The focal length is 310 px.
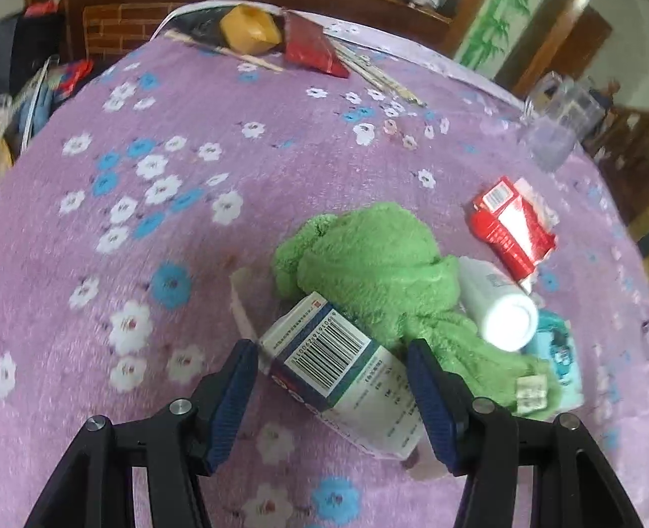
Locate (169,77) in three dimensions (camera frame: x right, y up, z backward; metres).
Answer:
(-0.162, 0.193, -0.249)

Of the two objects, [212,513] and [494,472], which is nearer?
[494,472]

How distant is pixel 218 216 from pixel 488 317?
15.6cm

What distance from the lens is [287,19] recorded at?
1.054ft

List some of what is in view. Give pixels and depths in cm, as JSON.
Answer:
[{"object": "teal tissue pack", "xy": [556, 352], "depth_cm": 16.9}, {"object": "white bottle", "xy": [500, 301], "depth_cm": 11.4}, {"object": "purple flowered tablecloth", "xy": [83, 231], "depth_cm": 14.8}, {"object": "torn red packet", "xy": [511, 221], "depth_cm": 24.1}, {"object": "green cloth", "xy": [375, 266], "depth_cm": 12.0}]

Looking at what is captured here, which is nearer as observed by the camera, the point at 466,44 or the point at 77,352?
the point at 77,352

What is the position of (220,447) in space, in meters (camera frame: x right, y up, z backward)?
(-0.028, -0.049, -0.069)

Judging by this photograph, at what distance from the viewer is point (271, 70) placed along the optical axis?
29.6cm

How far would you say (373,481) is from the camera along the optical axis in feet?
0.406

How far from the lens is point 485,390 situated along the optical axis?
111 millimetres

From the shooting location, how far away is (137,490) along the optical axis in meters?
0.093

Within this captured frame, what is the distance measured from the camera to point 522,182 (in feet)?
0.796

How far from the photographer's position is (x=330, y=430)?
0.134 m

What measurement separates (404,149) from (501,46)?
0.821 m

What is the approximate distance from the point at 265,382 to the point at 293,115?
223mm

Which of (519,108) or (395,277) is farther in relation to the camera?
(519,108)

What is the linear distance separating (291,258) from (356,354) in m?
0.064

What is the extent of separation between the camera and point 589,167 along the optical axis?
1.511 feet
